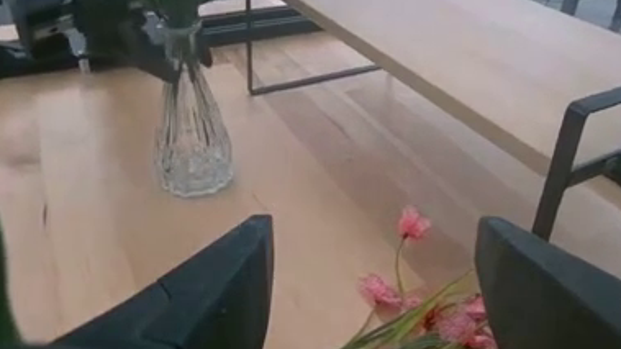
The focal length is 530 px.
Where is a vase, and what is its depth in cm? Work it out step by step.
Location: (194, 148)
Edge pixels: (194, 23), (194, 195)
Size in the image = 195 - 23 = 172 px
Real size ≈ 14.8 cm
Depth = focal length × real size / size in the image = 530 × 14.8 / 172 = 45.6 cm
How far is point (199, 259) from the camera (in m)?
0.084
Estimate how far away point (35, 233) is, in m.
0.416
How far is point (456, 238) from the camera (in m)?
0.434
